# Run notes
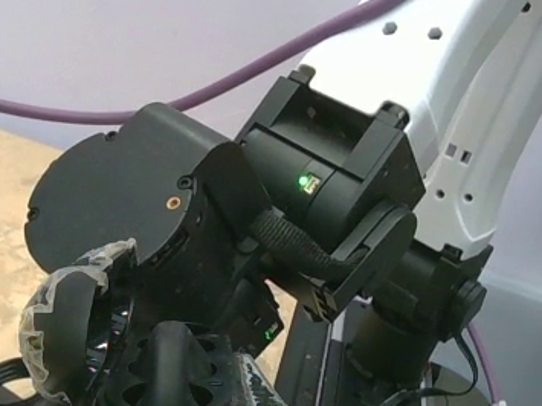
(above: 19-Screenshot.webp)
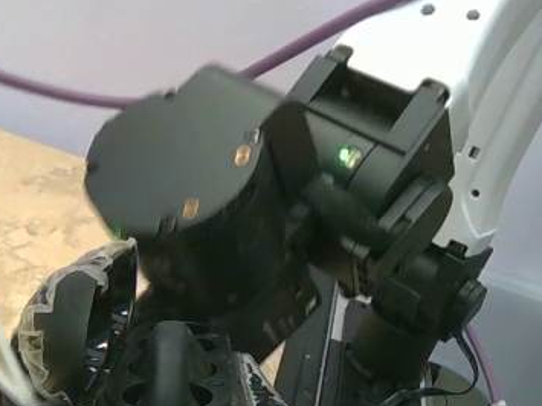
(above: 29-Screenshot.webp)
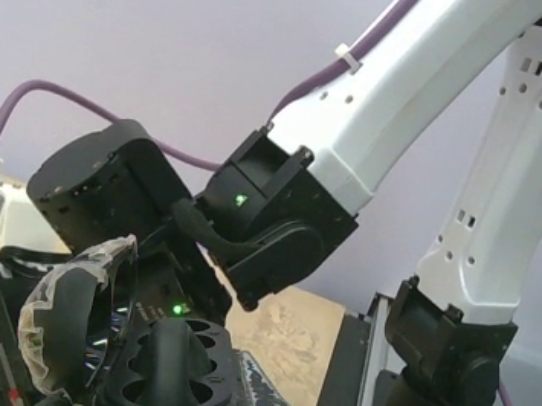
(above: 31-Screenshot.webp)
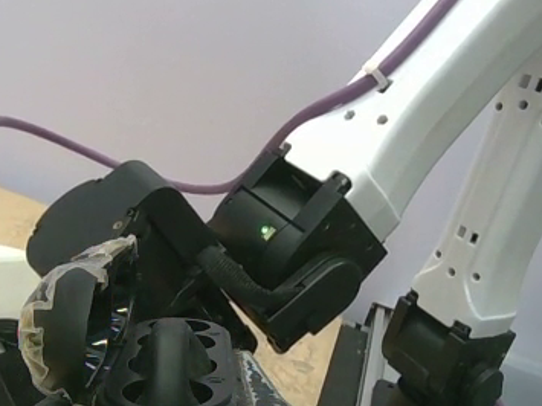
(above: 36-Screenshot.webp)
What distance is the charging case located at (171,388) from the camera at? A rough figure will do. about 4 inches
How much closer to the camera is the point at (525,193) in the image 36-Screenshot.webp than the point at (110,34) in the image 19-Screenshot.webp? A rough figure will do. 14 inches
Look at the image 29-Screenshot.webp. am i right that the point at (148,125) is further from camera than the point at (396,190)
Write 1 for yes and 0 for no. 0
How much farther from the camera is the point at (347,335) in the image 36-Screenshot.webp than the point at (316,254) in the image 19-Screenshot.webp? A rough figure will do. 19 inches
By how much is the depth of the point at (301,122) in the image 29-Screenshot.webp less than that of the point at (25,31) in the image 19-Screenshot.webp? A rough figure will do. 23 inches
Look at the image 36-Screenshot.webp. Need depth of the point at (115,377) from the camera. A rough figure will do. about 4 inches
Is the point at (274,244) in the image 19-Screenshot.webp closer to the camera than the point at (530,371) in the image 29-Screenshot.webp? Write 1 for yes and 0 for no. 1
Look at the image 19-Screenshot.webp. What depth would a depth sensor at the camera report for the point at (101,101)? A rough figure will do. about 31 inches
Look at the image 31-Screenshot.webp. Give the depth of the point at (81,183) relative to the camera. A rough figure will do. about 11 inches
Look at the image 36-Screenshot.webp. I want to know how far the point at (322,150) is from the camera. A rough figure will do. about 12 inches
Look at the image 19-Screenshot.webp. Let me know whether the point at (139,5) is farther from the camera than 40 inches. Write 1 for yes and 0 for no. 0
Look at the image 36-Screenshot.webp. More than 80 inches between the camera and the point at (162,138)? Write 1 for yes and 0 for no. 0
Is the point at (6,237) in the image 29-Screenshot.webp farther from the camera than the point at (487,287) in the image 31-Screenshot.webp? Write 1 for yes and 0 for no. 1
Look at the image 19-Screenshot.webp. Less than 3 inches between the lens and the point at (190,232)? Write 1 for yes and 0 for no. 0
